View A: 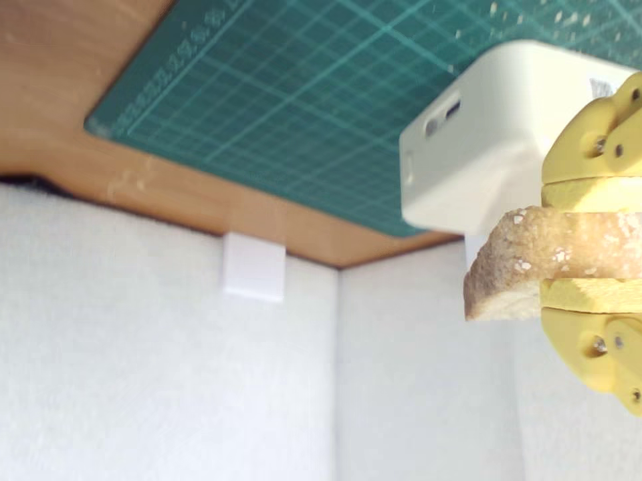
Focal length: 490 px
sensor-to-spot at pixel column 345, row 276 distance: 62.0 cm
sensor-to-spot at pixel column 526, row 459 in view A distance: 41.7 cm
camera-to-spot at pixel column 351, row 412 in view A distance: 55.6 cm
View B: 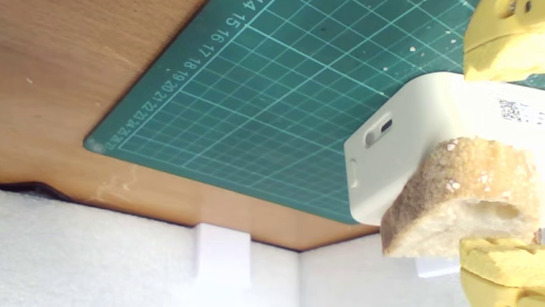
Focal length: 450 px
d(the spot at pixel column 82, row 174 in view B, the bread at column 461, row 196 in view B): 32.6 cm
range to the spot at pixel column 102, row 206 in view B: 48.3 cm
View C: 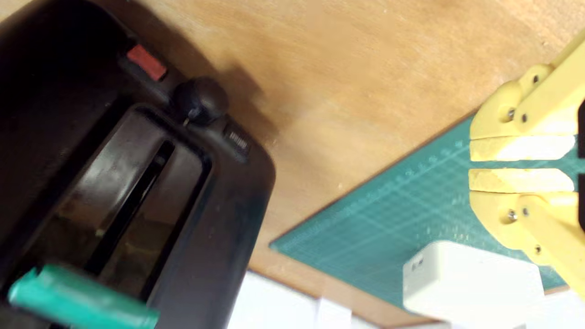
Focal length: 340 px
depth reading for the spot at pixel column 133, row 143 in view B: 35.7 cm
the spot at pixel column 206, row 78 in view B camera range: 28.4 cm
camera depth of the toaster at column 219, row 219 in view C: 26.7 cm
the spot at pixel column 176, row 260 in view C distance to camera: 23.1 cm
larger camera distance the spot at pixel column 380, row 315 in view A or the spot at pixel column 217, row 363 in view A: the spot at pixel column 380, row 315 in view A
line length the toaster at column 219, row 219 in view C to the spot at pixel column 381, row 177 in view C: 19.1 cm
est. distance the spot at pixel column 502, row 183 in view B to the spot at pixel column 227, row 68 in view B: 15.8 cm
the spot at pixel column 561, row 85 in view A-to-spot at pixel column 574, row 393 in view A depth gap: 15.4 cm
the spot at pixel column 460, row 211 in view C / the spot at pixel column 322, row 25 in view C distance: 26.0 cm
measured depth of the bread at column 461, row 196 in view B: 23.2 cm
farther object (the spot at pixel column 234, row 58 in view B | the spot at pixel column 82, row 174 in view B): the spot at pixel column 82, row 174 in view B
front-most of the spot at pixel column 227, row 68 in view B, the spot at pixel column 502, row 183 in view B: the spot at pixel column 502, row 183 in view B
